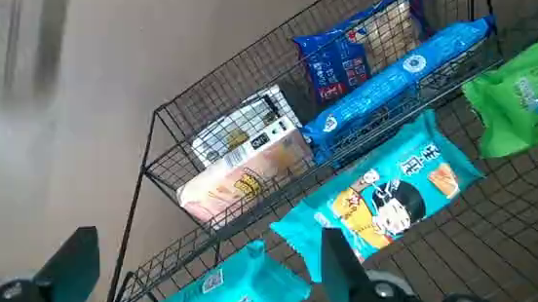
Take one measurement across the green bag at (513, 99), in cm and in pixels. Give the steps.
Physical size ≈ 5.2 cm
Edge pixels: (503, 65), (527, 147)
Size in the image = √((527 - 503)² + (147 - 65)²) = 85 px
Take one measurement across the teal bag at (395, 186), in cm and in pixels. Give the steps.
Physical size ≈ 11.6 cm
Edge pixels: (301, 255), (453, 144)
Size in the image = √((453 - 301)² + (255 - 144)²) = 188 px
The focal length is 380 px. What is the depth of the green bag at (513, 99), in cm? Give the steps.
Depth = focal length × physical size / size in the image = 380 × 5.2 / 85 = 23.2 cm
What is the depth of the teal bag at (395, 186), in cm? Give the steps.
Depth = focal length × physical size / size in the image = 380 × 11.6 / 188 = 23.4 cm
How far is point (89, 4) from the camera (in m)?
0.599
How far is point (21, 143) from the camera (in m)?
0.634
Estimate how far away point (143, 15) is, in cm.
59.5
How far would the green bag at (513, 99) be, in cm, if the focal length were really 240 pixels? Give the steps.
Depth = focal length × physical size / size in the image = 240 × 5.2 / 85 = 14.7 cm
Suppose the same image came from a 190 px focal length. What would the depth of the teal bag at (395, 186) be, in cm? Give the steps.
Depth = focal length × physical size / size in the image = 190 × 11.6 / 188 = 11.7 cm
